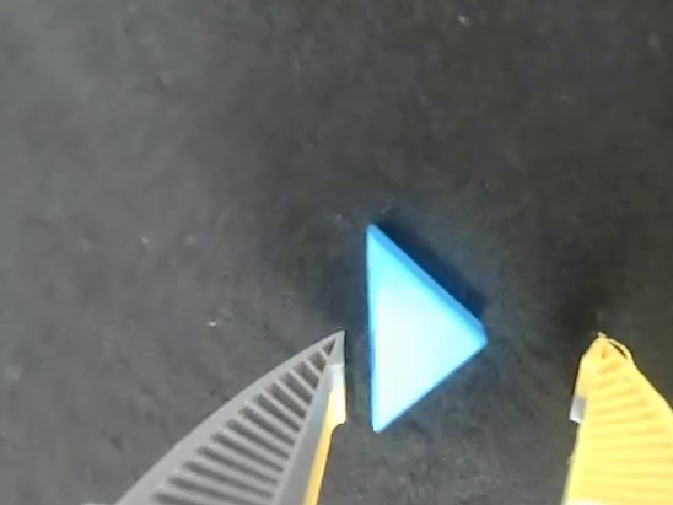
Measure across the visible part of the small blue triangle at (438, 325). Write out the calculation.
Real span ≈ 2.3 cm
Edge pixels: (369, 328), (482, 324)
Apparent span = √((482 − 369)² + (328 − 324)²) = 113 px
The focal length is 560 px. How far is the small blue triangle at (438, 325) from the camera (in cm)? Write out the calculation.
Distance from the camera = focal length × real span ÷ apparent span = 560 × 2.3 ÷ 113 = 11.4 cm
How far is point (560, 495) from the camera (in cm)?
13.9
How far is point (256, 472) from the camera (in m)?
0.086
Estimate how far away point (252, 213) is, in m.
0.108
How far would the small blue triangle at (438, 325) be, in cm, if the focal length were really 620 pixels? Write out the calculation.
Distance from the camera = focal length × real span ÷ apparent span = 620 × 2.3 ÷ 113 = 12.6 cm
